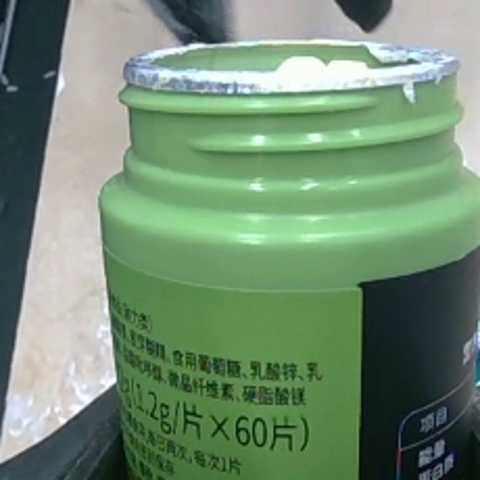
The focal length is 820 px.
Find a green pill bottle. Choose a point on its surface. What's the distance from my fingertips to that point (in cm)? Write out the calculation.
Where the fingertips would meet: at (301, 395), depth ≈ 14.9 cm
Green pill bottle: at (295, 209), depth ≈ 8.3 cm
Ahead = object depth − fingertip depth = 8.3 − 14.9 = -6.6 cm
Right of the fingertips ≈ 0.0 cm
Down from the fingertips ≈ -2.7 cm
Total distance = √(ahead² + right² + down²) = √((-6.6)² + 0.0² + (-2.7)²) = 7.1 cm
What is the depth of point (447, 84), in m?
0.09
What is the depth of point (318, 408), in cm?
8.9
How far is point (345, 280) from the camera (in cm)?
8.4
